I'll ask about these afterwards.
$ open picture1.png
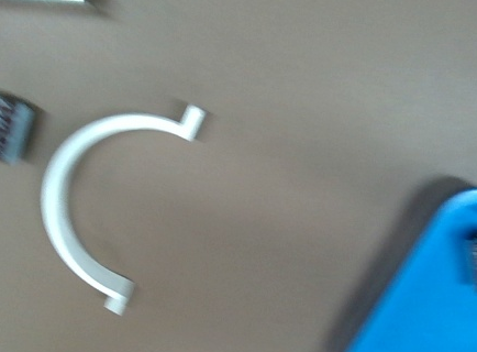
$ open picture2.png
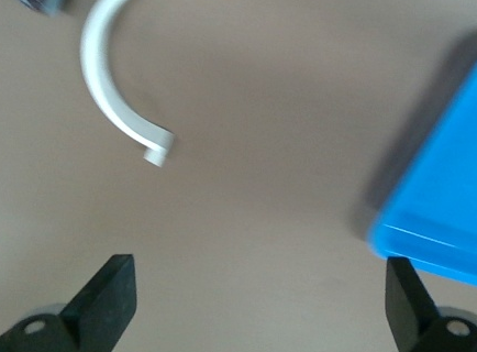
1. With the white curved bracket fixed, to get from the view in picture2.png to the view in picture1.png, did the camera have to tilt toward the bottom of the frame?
no
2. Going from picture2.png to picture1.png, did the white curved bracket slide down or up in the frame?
down
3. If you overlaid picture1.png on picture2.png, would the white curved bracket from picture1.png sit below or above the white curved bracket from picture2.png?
below
